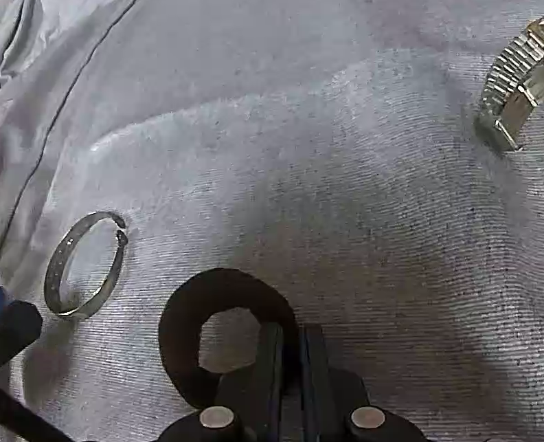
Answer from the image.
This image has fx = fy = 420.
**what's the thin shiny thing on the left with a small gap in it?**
an open metal ring

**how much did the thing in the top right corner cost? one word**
Unknown

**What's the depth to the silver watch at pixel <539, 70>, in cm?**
about 13.4 cm

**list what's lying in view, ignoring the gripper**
black ring, open silver ring, linked metal band, grey cloth

